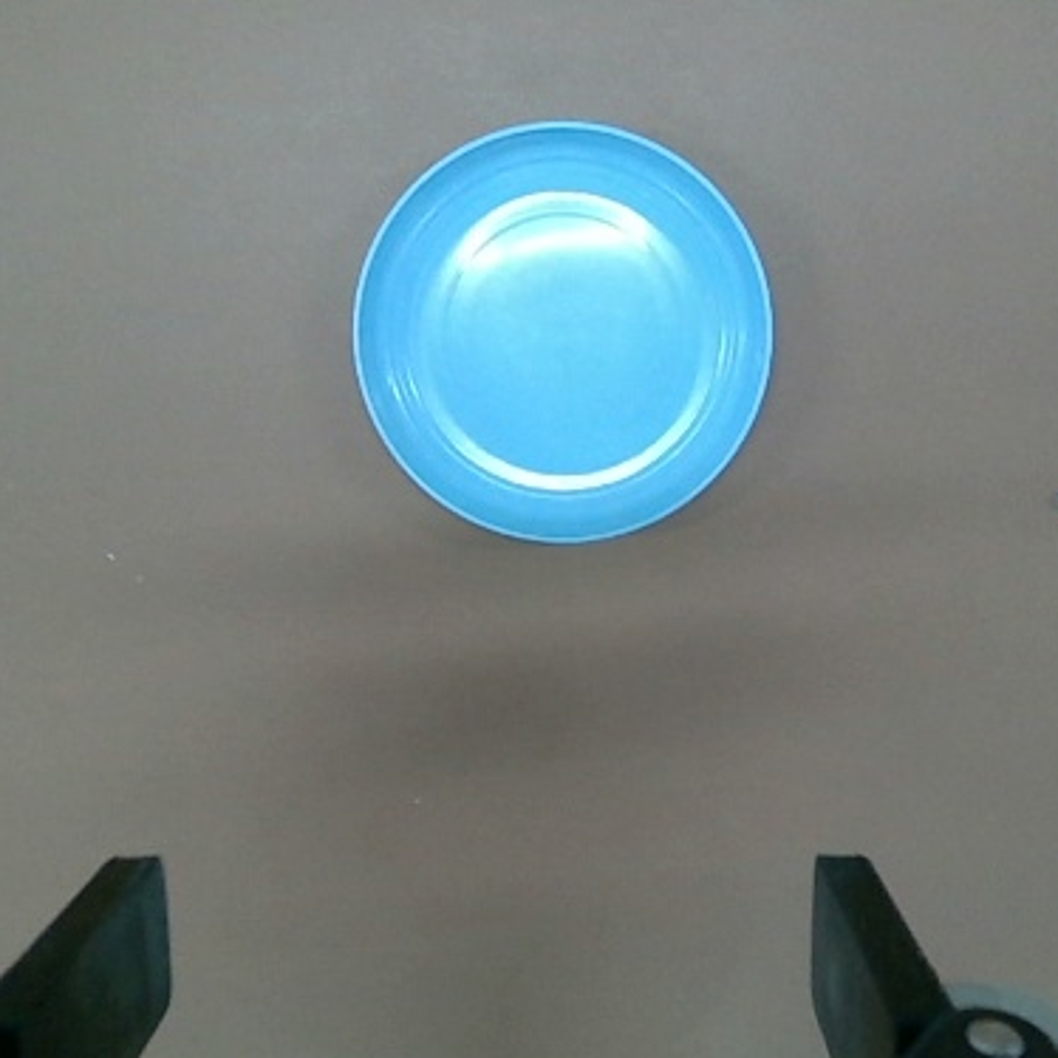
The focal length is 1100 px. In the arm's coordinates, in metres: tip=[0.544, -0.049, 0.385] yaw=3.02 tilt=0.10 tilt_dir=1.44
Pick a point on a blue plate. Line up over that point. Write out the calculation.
Blue plate: at (561, 332)
Spot straight below the gripper: (543, 451)
Gap right in the image ≈ 0.010 m
Gap up in the image ≈ 0.059 m
Image right, in the arm's axes = (cos(yaw), sin(yaw)) = (cos(3.02), sin(3.02)) = (-0.993, 0.121)
Image up, in the arm's axes = (-sin(yaw), cos(yaw)) = (-0.121, -0.993)
Move = gap right · image right + gap up · image up = 0.010 · (-0.993, 0.121) + 0.059 · (-0.121, -0.993) = (-0.017, -0.057) m
Goal = tip + move = (0.544, -0.049) + (-0.017, -0.057) = (0.527, -0.106) m
Distance to move = √((-0.017)² + (-0.057)²) = 0.059 m
Lined up before the move (within 0.02 m)? 0.059 ≥ 0.02, so no
